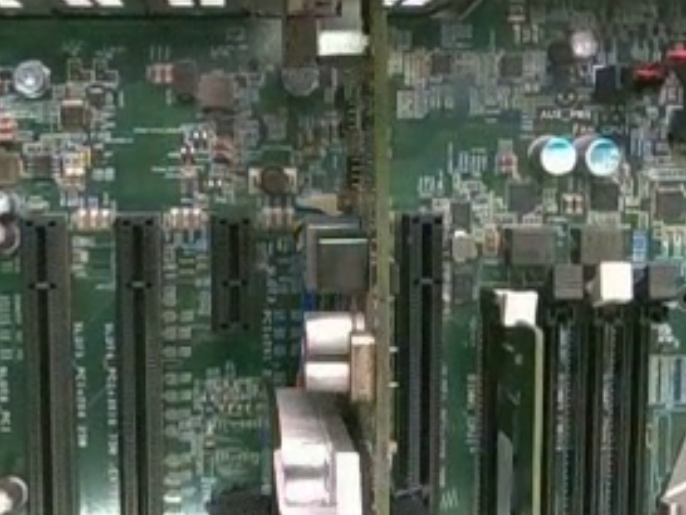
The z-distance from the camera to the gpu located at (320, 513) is 13 centimeters.
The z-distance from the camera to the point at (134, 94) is 21 centimeters.
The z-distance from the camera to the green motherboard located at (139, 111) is 21 centimeters.
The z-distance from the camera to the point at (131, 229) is 21 centimeters.
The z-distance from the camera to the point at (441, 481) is 23 centimeters.
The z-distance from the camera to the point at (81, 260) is 21 centimeters.
